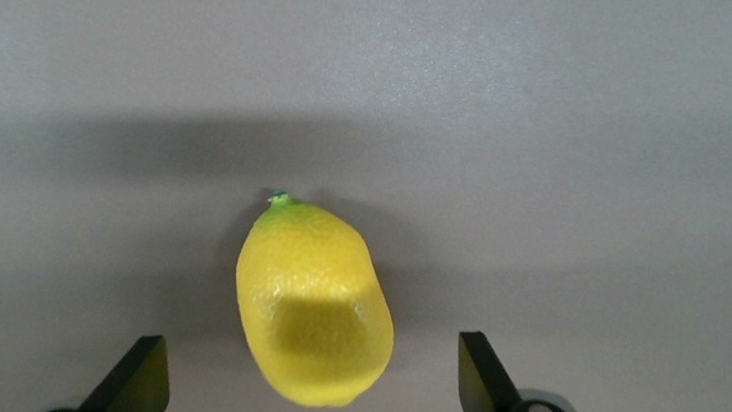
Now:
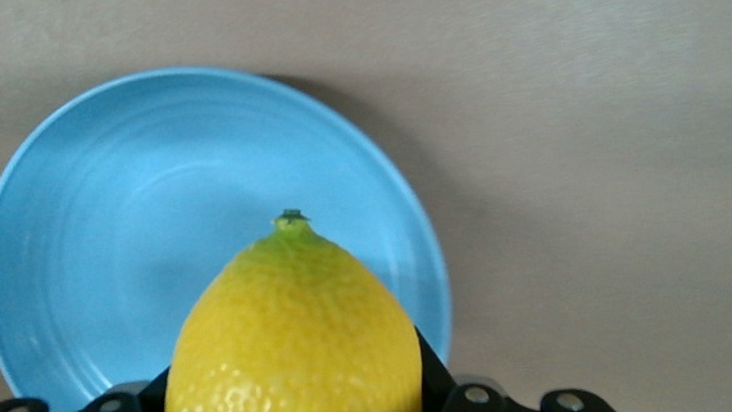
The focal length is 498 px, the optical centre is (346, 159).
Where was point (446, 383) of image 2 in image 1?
on the gripper
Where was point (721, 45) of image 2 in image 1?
[71, 65]
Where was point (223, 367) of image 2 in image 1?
moved
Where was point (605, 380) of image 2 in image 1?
[38, 358]
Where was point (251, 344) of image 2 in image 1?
moved
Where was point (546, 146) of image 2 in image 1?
out of view
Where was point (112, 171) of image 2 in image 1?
out of view
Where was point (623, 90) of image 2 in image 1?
[2, 105]
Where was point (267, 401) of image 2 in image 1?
moved
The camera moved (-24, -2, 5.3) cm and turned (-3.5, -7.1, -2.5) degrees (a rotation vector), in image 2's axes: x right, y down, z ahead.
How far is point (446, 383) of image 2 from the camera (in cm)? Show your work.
In image 1: it moves with the camera, so can't triangulate
Estimated depth ≈ 12.1 cm
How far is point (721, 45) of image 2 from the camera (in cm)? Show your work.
In image 1: (71, 65)
Lens distortion: small
With the camera's turn undone = (71, 65) rotated by (3.5, 7.1, 2.5) degrees = (148, 29)
Parallax in x = 148 - 721 = -573 px
Pixels from centre = 148 - 346 = -198 px
Depth = (focal length · move right - pixels from centre · move ahead) / parallax = (498 · (-24) - (-198) · 5.3) / (-573) = (-11952 - (-1049.4)) / (-573) = -10902.6 / (-573) = 19.0 cm
